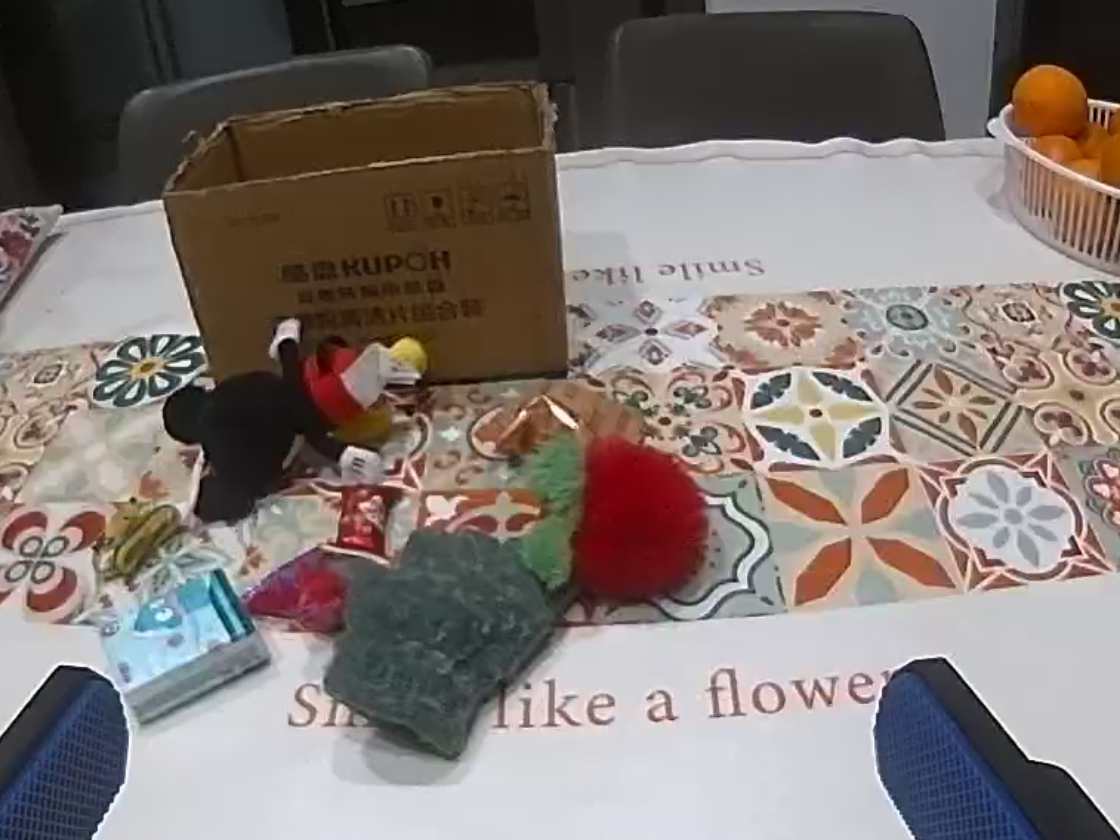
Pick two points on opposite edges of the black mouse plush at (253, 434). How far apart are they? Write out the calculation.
Actual size ≈ 6.6 cm
Opposite edges: (220, 381), (281, 480)
Apparent size = √((281 − 220)² + (480 − 381)²) = 116 px
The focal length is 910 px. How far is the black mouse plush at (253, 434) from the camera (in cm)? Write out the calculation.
Distance from the camera = focal length × actual size / apparent size = 910 × 6.6 / 116 = 51.8 cm
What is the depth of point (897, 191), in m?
0.753
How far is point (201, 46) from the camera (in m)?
1.752
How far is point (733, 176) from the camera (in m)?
0.803
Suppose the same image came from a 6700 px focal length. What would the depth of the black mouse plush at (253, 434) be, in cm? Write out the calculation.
Distance from the camera = focal length × actual size / apparent size = 6700 × 6.6 / 116 = 381.2 cm
